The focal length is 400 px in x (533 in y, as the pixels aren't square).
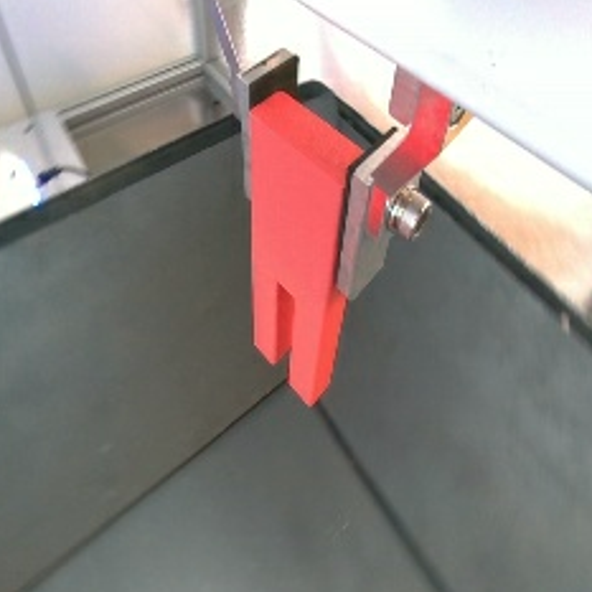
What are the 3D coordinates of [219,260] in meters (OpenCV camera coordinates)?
(-0.078, -0.027, 0.408)

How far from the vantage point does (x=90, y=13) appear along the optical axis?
0.740 m

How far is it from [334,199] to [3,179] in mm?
502

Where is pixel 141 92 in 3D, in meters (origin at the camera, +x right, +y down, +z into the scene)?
(-0.307, -0.302, 0.779)

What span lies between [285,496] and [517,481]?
0.209 meters

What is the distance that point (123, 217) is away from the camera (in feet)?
1.182

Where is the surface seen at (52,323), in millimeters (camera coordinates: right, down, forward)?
(-212, 18, 336)

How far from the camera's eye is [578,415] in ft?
1.060

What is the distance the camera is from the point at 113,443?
1.195 ft

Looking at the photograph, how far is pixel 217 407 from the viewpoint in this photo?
41.5 centimetres

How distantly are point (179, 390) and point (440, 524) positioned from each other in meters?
0.266

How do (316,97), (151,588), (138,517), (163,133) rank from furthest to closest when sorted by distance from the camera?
(163,133) → (316,97) → (138,517) → (151,588)

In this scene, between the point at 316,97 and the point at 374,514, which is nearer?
the point at 374,514

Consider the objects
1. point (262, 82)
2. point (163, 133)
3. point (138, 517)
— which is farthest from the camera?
point (163, 133)

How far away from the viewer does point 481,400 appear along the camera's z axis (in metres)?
0.359

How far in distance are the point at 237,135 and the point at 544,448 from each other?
0.353m

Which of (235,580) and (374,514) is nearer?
(235,580)

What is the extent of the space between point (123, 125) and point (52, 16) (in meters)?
0.185

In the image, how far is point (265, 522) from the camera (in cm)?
38.4

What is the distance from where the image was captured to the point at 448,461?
36.7 centimetres

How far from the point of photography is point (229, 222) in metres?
0.411

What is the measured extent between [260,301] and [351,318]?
27.0cm
